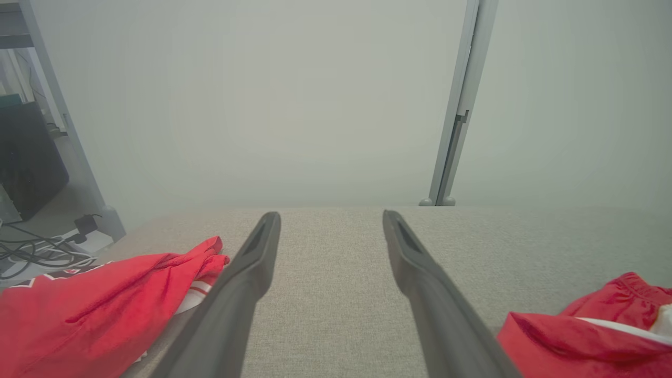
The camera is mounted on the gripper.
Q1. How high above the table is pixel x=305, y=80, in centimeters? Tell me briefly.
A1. Measured up from the table, pixel x=305, y=80 is at 21.3cm.

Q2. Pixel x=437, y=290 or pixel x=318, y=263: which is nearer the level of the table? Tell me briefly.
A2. Of pixel x=437, y=290 and pixel x=318, y=263, pixel x=318, y=263 is lower.

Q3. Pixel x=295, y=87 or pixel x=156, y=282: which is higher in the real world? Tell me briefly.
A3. Of pixel x=295, y=87 and pixel x=156, y=282, pixel x=295, y=87 is higher.

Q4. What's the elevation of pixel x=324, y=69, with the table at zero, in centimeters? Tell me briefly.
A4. Measured up from the table, pixel x=324, y=69 is at 23.6cm.

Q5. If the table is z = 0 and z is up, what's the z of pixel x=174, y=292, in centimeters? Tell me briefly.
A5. Measured up from the table, pixel x=174, y=292 is at 3.3cm.

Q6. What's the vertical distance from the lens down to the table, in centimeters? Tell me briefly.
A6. The camera is 22.2cm above the table.

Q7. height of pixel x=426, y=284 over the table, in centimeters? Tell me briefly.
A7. Relative to the table, the height of pixel x=426, y=284 is 16.9cm.

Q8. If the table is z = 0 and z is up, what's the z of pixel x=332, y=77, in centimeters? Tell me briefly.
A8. Pixel x=332, y=77 is 21.9cm above the table.

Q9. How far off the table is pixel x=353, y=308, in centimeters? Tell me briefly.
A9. Measured up from the table, pixel x=353, y=308 is at 0.0cm.

